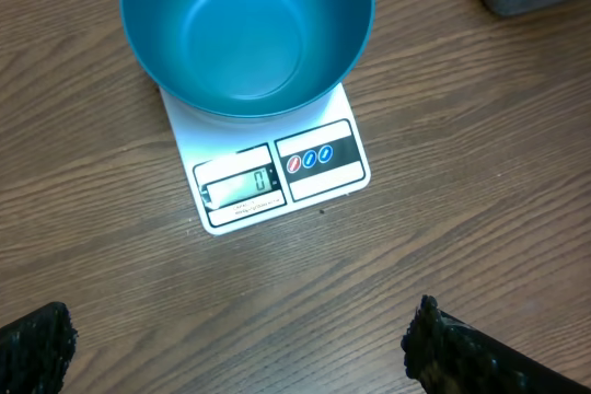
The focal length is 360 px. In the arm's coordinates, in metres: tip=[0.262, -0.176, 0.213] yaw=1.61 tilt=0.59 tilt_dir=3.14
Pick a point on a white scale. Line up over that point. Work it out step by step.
White scale: at (274, 164)
Where the gripper would land: (238, 269)
Offset right in the picture: about 0.029 m
Offset up in the picture: about 0.089 m
Picture right, in the arm's axes = (cos(yaw), sin(yaw)) = (cos(1.61), sin(1.61)) = (-0.039, 0.999)
Picture up, in the arm's axes = (-sin(yaw), cos(yaw)) = (-0.999, -0.039)
Move = offset right * picture right + offset up * picture up = 0.029 * (-0.039, 0.999) + 0.089 * (-0.999, -0.039) = (-0.090, 0.026) m
Target = tip + move = (0.262, -0.176) + (-0.090, 0.026) = (0.172, -0.150) m
Length of the move = sqrt((-0.090)^2 + 0.026^2) = 0.094 m
Lined up before the move (within 0.02 m)? 0.094 >= 0.02, so no
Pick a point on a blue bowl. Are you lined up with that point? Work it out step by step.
Blue bowl: at (247, 56)
Where the gripper would land: (238, 269)
Offset right in the picture: about 0.005 m
Offset up in the picture: about 0.176 m
Picture right, in the arm's axes = (cos(yaw), sin(yaw)) = (cos(1.61), sin(1.61)) = (-0.039, 0.999)
Picture up, in the arm's axes = (-sin(yaw), cos(yaw)) = (-0.999, -0.039)
Move = offset right * picture right + offset up * picture up = 0.005 * (-0.039, 0.999) + 0.176 * (-0.999, -0.039) = (-0.176, -0.002) m
Target = tip + move = (0.262, -0.176) + (-0.176, -0.002) = (0.086, -0.178) m
Length of the move = sqrt((-0.176)^2 + (-0.002)^2) = 0.176 m
Lined up (within 0.02 m)? 0.176 >= 0.02, so no
